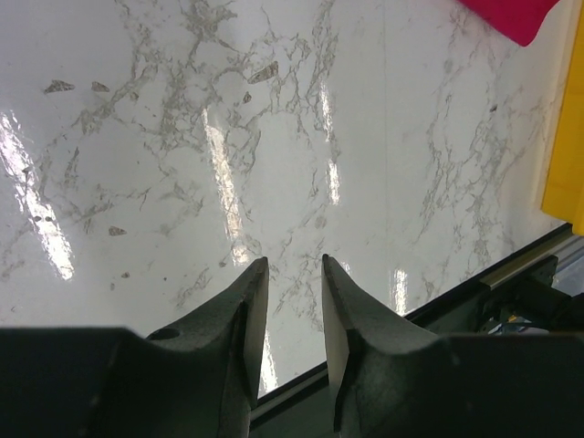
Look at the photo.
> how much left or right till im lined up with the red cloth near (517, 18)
right by 22.4 cm
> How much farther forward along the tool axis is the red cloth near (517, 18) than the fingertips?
around 30.2 cm
